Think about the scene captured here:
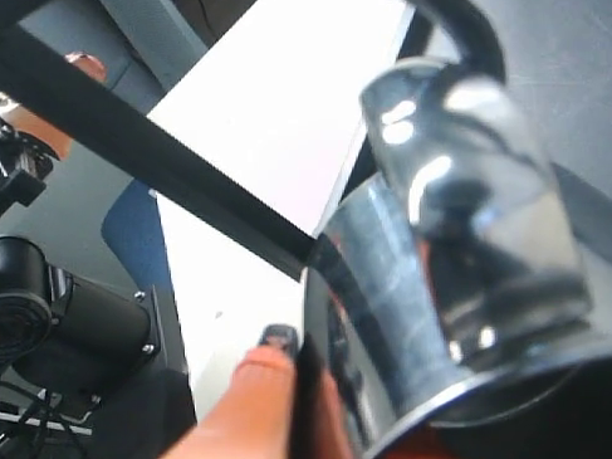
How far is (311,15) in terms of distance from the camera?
72.9 cm

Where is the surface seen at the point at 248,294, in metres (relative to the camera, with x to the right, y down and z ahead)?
(-0.051, 0.057, 0.546)

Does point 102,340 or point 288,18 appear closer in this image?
point 102,340

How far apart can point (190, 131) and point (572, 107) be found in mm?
510

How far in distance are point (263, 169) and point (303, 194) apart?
0.280 feet

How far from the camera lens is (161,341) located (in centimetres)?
57.1

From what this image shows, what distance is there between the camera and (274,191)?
1.968ft

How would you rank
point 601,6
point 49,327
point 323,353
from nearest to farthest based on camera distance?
point 323,353 → point 601,6 → point 49,327

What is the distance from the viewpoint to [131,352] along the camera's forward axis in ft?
1.872

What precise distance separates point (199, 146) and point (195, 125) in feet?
0.165

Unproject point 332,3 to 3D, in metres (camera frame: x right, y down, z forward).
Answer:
(0.031, -0.262, 0.709)

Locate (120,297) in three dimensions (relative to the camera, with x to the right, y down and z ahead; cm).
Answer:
(-17.4, 6.3, 58.9)

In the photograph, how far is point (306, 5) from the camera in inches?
29.63

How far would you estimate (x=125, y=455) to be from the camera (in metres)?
0.524

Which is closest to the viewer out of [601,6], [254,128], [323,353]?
[323,353]

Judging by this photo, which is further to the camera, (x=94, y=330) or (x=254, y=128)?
(x=254, y=128)

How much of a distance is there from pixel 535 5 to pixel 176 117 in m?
0.517

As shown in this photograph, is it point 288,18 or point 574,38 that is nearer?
point 574,38

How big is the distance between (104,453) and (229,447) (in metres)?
0.521

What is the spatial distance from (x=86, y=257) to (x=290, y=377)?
5.336 feet

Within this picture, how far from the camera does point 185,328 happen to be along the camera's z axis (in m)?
0.583

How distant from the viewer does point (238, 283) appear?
56.6 centimetres

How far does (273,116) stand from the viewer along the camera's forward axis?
675 millimetres
